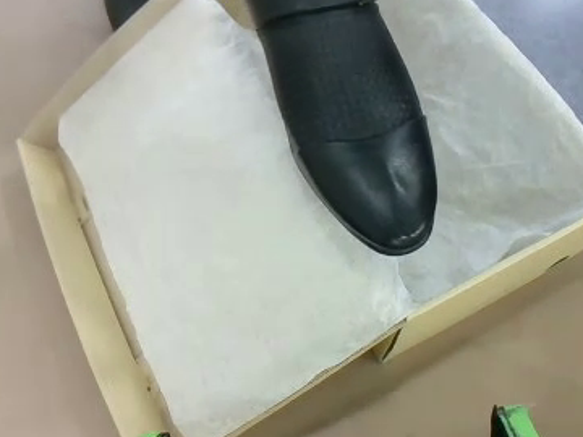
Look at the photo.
Quick check: how far is the surface at (523,211) from the surface at (433,52)? Answer: They're about 167 millimetres apart.
Relative to the camera, is the surface at (522,311) farther off than the surface at (80,229)? Reply YES or NO. Answer: NO
What distance is there between the surface at (460,196) and the surface at (104,288)? Answer: Best guess: 331 millimetres.
The surface at (433,52) is how far from the camera? Answer: Roughly 514 millimetres from the viewpoint.
Please report the distance between the lens and the surface at (104,288). Answer: Around 526 millimetres.
